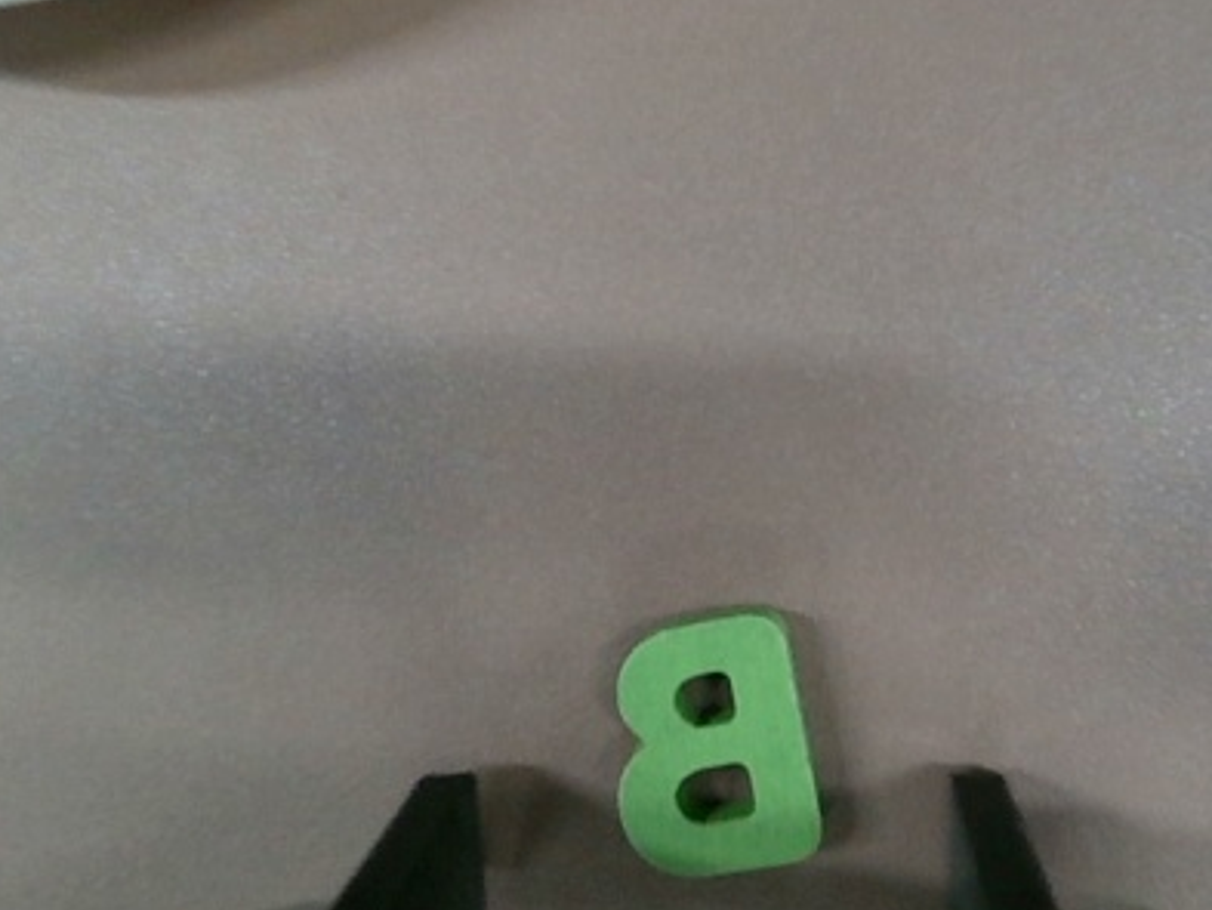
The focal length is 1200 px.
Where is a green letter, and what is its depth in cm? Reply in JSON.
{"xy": [713, 797], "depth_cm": 15.5}
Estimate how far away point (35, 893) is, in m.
0.164
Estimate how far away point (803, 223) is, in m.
0.158
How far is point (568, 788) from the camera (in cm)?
15.9
